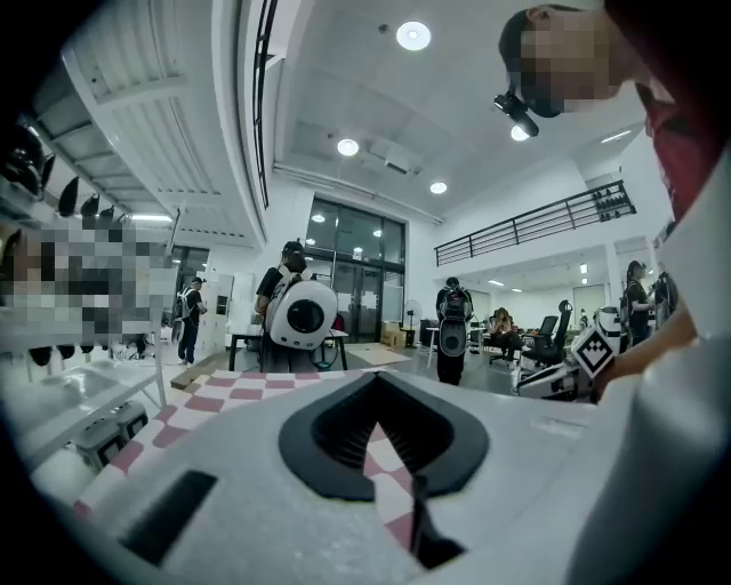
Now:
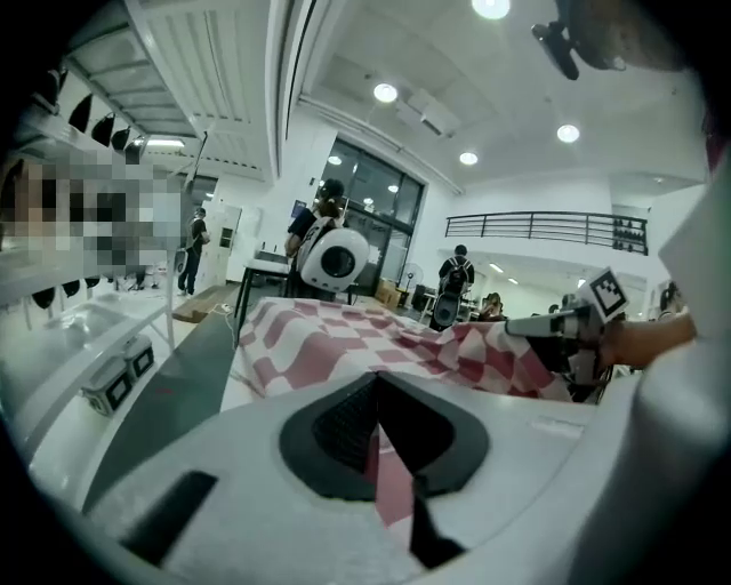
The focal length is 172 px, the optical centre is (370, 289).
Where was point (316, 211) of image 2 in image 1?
[283, 269]
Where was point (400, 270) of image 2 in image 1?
[400, 309]
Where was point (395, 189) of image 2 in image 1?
[379, 233]
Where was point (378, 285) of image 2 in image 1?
[381, 329]
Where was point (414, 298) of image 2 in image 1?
[421, 335]
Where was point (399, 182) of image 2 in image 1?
[381, 226]
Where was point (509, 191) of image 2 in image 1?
[485, 205]
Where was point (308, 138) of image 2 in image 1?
[289, 202]
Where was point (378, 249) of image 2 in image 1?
[374, 293]
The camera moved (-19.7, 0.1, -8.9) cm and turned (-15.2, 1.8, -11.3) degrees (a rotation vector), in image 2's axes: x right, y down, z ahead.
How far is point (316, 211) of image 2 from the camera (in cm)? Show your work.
In image 1: (283, 269)
Lens distortion: small
With the camera's turn undone = (283, 269) rotated by (15.2, -1.8, 11.3) degrees = (279, 200)
Disparity in x = 279 - 316 = -37 px
Pixels from centre = 279 - 370 = -91 px
Depth = (focal length * move right - pixels from centre * move ahead) / disparity = (172 * (-19.7) - (-91) * (-8.9)) / (-37) = (-3388.4 - 809.9) / (-37) = -4198.3 / (-37) = 113.5 cm
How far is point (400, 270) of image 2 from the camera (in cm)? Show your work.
In image 1: (400, 309)
Lens distortion: small
With the camera's turn undone = (400, 309) rotated by (15.2, -1.8, 11.3) degrees = (394, 268)
Disparity in x = 394 - 400 = -6 px, too small to triangulate
Estimated depth ≈ 614.3 cm
